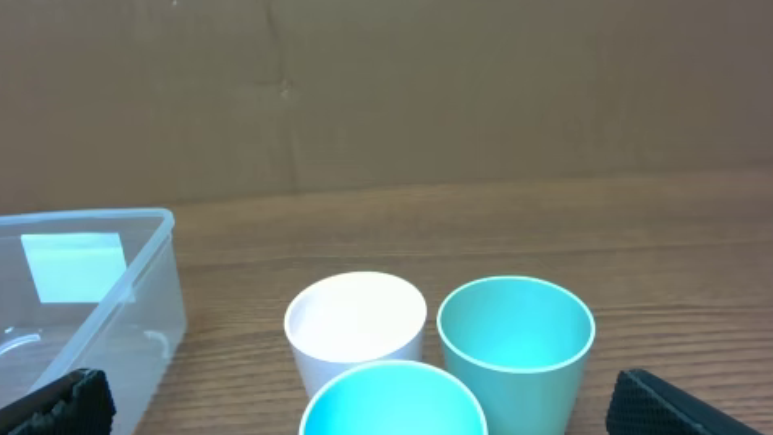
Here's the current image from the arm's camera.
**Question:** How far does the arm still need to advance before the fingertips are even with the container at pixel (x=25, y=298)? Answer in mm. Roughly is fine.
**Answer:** Approx. 281 mm.

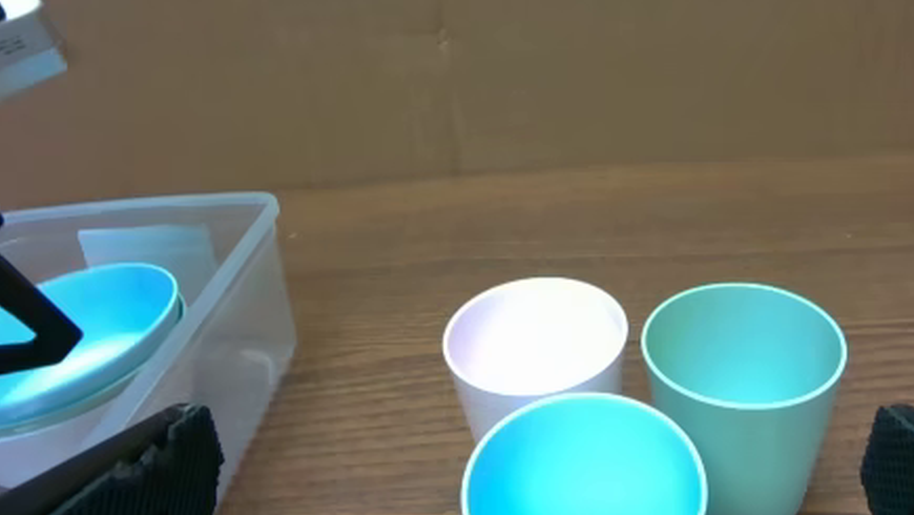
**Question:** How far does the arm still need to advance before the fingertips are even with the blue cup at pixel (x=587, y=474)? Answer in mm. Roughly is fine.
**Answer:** Approx. 114 mm.

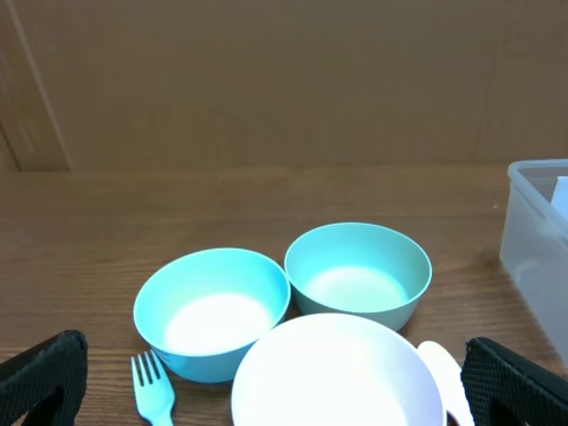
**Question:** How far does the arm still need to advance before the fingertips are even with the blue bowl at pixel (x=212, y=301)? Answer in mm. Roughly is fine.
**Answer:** Approx. 207 mm.

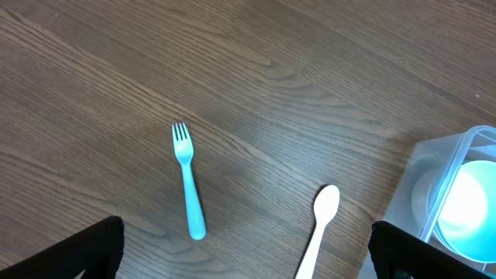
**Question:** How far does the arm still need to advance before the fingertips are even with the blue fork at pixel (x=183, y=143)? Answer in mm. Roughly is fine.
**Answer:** Approx. 235 mm.

